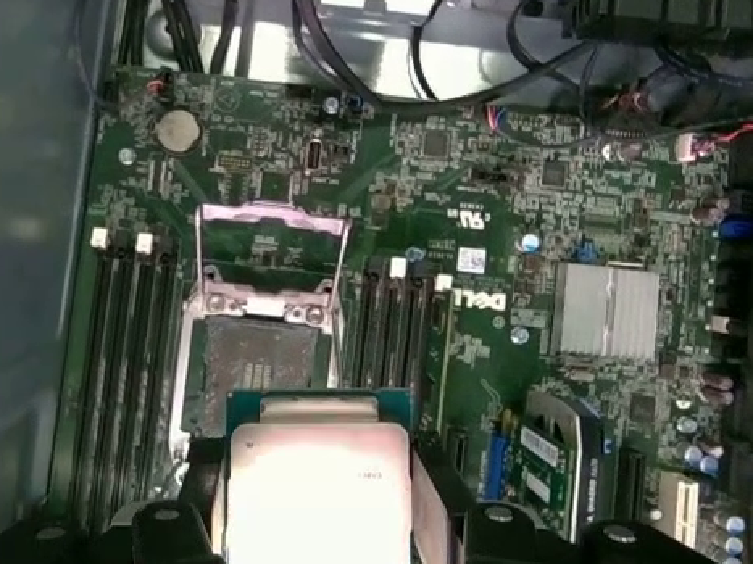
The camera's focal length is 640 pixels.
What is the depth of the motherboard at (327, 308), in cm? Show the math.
Real size ~ 30.0 cm
Edge pixels: (75, 295), (711, 328)
Apparent size = sqrt((711 - 75)**2 + (328 - 295)**2) = 637 px
Distance = focal length * real size / apparent size = 640 * 30.0 / 637 = 30.1 cm
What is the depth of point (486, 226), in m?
0.304
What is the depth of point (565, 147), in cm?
30.5
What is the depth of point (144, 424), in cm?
29.4
